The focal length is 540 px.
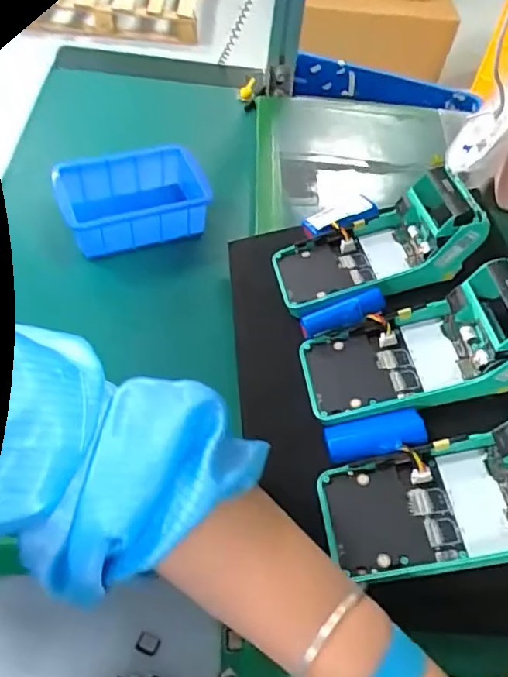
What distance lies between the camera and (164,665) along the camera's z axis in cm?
34.6

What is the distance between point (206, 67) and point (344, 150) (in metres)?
0.226

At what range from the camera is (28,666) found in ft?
1.109

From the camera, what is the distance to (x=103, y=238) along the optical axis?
1.671 ft

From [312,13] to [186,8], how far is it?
0.808 meters

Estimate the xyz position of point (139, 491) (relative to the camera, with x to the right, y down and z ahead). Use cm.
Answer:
(-5.5, 7.4, 25.9)

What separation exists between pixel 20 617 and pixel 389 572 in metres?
0.240

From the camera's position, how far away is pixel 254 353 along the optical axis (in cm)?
56.0

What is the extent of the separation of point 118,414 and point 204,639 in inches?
7.19

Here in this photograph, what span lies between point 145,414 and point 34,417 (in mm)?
57

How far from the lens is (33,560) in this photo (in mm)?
272

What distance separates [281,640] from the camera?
0.284 meters

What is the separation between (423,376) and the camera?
1.309 ft

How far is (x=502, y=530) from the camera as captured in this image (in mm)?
328

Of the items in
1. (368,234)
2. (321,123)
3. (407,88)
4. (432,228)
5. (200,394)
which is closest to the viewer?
(200,394)

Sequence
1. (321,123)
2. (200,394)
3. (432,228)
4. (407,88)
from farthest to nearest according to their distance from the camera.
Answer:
(407,88) > (321,123) > (432,228) > (200,394)

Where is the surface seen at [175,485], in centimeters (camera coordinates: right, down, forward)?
(-4.0, 7.4, 27.0)

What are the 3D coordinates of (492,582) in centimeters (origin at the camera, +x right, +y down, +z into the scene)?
(15.1, 15.5, 34.0)

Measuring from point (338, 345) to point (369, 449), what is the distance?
0.092m

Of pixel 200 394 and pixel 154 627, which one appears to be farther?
pixel 154 627

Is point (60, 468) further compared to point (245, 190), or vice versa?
point (245, 190)

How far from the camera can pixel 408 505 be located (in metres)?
0.351

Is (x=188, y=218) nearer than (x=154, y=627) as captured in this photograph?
No
